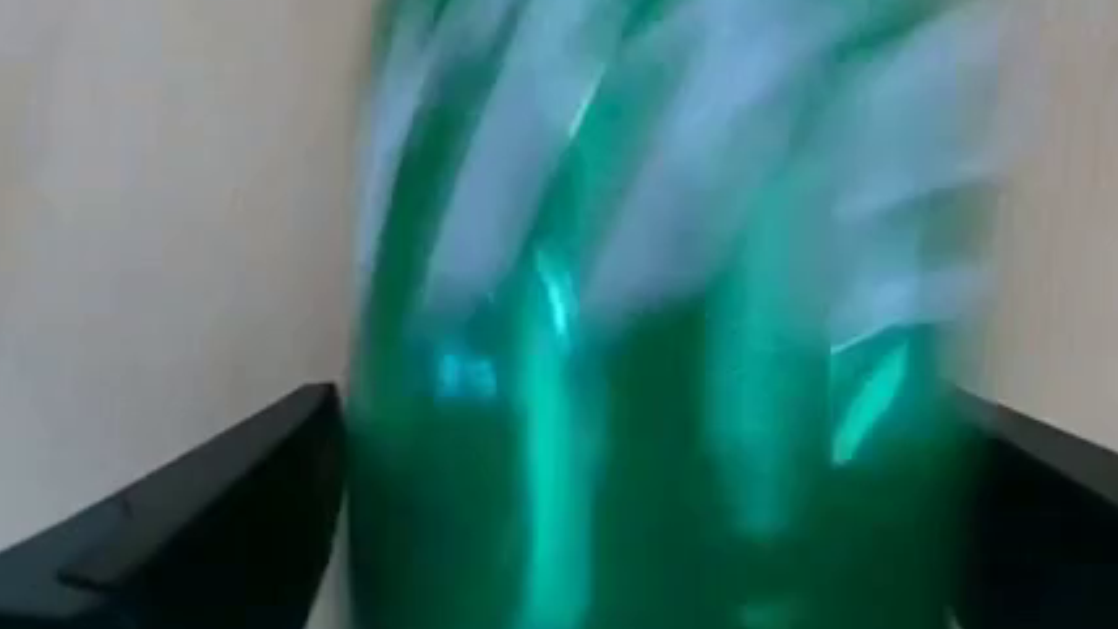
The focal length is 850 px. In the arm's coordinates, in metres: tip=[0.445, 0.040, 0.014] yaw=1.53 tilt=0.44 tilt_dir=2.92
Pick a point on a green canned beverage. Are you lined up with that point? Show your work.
Green canned beverage: at (685, 32)
Spot straight below the gripper: (620, 423)
Offset right in the image ≈ 0.007 m
Offset up in the image ≈ 0.047 m
Image right, in the arm's axes = (cos(yaw), sin(yaw)) = (cos(1.53), sin(1.53)) = (0.041, 0.999)
Image up, in the arm's axes = (-sin(yaw), cos(yaw)) = (-0.999, 0.041)
Move = offset right · image right + offset up · image up = 0.007 · (0.041, 0.999) + 0.047 · (-0.999, 0.041) = (-0.047, 0.009) m
Goal = tip + move = (0.445, 0.040) + (-0.047, 0.009) = (0.398, 0.049) m
Length of the move = √((-0.047)² + 0.009²) = 0.048 m
Lined up (within 0.02 m)? 0.048 ≥ 0.02, so no
